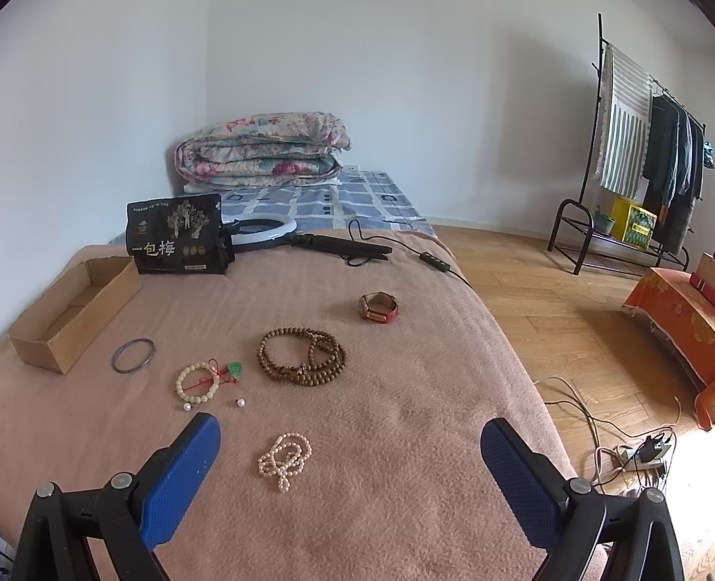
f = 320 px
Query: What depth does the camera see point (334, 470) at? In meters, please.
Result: Somewhere near 0.254 meters.
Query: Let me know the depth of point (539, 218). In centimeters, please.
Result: Around 189.7 centimeters.
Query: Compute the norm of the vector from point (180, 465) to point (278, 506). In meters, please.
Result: That's roughly 0.198 meters.
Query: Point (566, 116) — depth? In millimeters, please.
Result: Roughly 1514 millimeters from the viewpoint.
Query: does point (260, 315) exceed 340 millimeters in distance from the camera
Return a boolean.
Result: true
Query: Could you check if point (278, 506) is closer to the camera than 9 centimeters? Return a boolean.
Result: false
